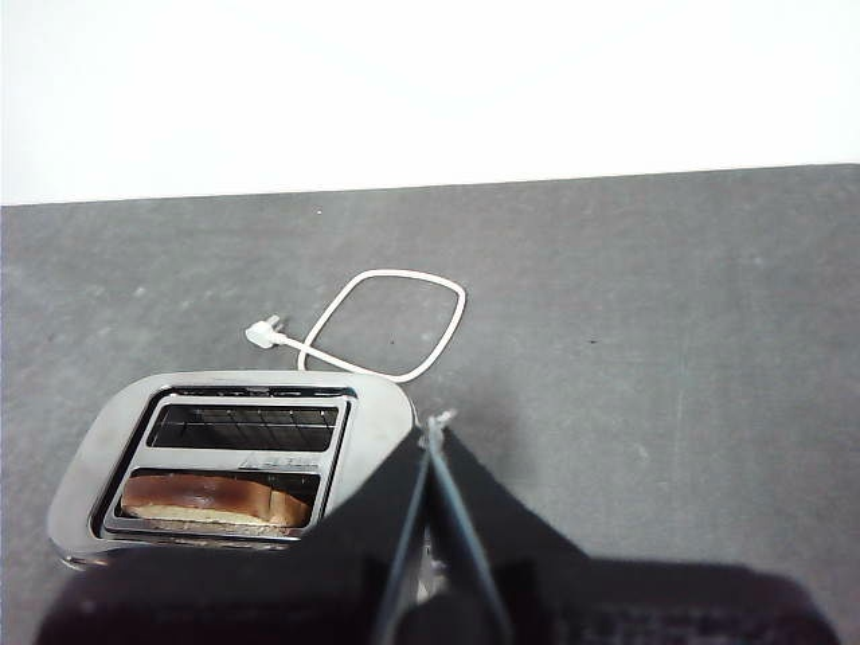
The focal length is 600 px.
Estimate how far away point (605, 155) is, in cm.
82.0
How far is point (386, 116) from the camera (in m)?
0.823
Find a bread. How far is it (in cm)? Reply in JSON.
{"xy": [175, 496], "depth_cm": 36.2}
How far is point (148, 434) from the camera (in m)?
0.449
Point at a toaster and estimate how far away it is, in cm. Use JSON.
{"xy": [305, 436], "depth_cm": 47.2}
